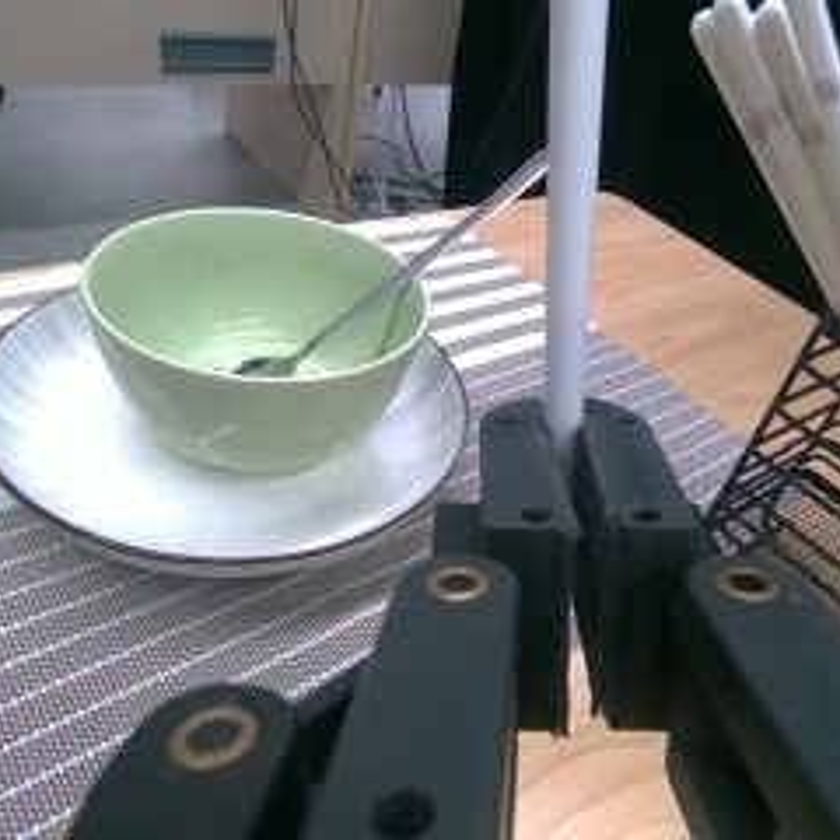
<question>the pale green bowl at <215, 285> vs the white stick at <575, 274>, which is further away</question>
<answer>The pale green bowl.</answer>
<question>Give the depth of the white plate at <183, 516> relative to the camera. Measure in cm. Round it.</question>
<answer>About 27 centimetres.</answer>
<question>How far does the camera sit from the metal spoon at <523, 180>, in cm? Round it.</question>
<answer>About 30 centimetres.</answer>
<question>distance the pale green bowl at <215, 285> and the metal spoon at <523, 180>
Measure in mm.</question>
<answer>About 134 millimetres.</answer>
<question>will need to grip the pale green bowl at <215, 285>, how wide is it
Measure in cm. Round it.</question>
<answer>About 10 centimetres.</answer>
